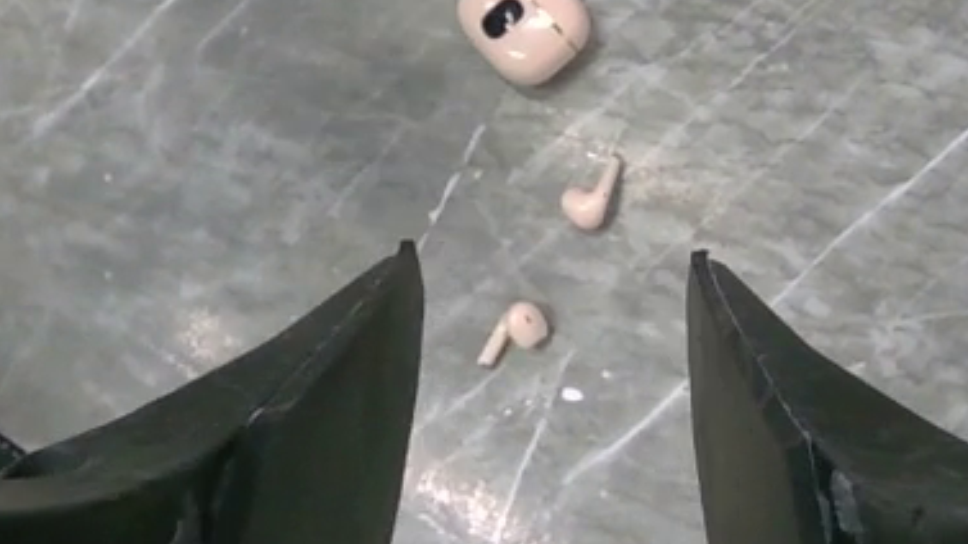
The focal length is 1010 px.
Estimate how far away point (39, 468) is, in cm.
7.5
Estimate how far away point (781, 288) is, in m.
0.381
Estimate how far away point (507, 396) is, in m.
0.392
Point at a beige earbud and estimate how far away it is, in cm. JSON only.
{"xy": [525, 327], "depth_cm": 38.6}
